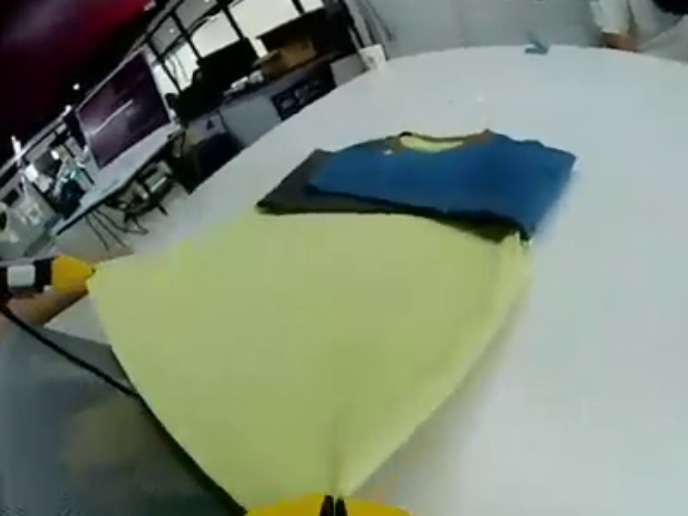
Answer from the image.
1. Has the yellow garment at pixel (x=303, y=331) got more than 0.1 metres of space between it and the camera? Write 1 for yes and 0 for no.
1
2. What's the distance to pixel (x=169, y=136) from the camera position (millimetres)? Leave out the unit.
745
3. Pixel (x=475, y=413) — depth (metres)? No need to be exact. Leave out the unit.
0.17
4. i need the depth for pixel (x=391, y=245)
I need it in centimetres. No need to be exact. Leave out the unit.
29
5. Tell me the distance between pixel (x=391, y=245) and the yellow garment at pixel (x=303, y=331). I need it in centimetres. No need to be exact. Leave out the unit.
10
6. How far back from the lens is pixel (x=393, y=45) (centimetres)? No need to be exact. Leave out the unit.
246
